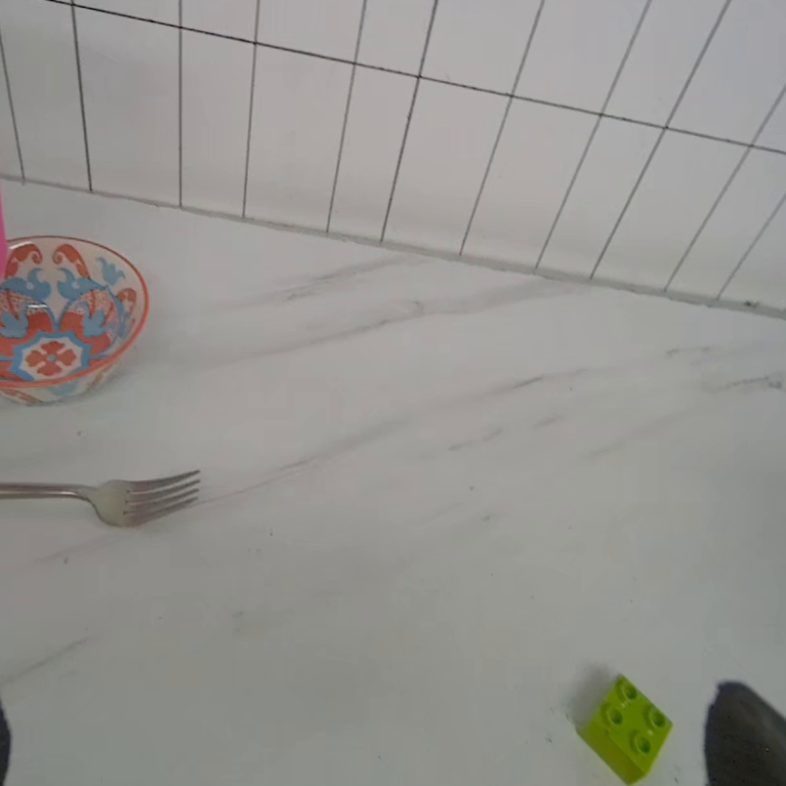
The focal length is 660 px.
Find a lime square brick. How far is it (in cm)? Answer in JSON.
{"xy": [629, 730], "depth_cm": 32.1}
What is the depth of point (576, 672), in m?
0.35
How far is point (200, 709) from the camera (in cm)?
30.6
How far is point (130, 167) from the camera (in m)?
0.57
